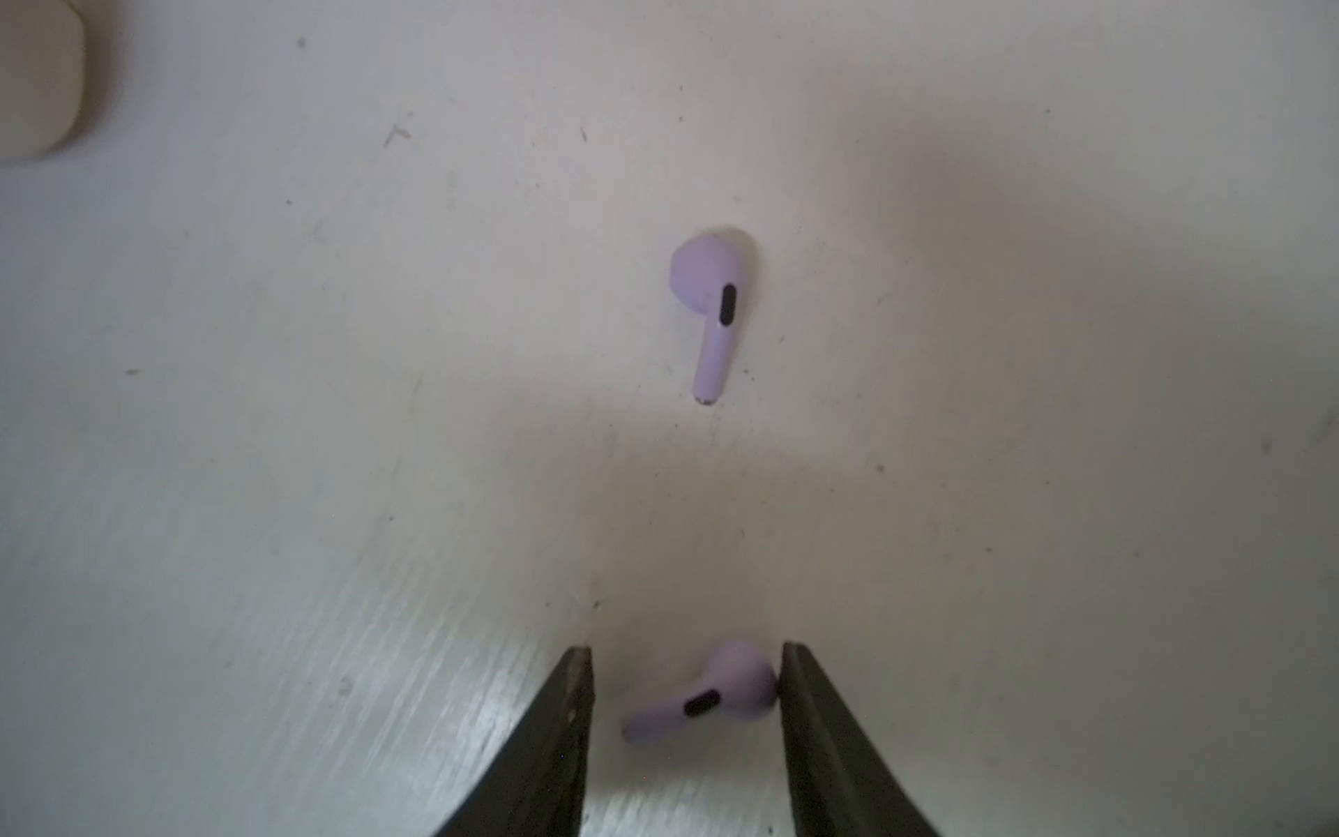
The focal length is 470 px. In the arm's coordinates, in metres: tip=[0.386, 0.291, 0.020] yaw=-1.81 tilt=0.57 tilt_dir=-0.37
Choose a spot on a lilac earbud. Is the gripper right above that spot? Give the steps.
Lilac earbud: pixel (700, 699)
Going straight down, the gripper lands at: (677, 656)
Error right in the image ≈ 0.005 m
Error up in the image ≈ -0.007 m
Image right, in the arm's axes = (cos(yaw), sin(yaw)) = (cos(-1.81), sin(-1.81)) = (-0.237, -0.972)
Image up, in the arm's axes = (-sin(yaw), cos(yaw)) = (0.972, -0.237)
Move = error right · image right + error up · image up = 0.005 · (-0.237, -0.972) + (-0.007) · (0.972, -0.237) = (-0.008, -0.003) m
New position = tip + move = (0.386, 0.291) + (-0.008, -0.003) = (0.378, 0.288) m
Length of the move = √((-0.008)² + (-0.003)²) = 0.009 m
Lined up (within 0.02 m)? 0.009 < 0.02, so yes
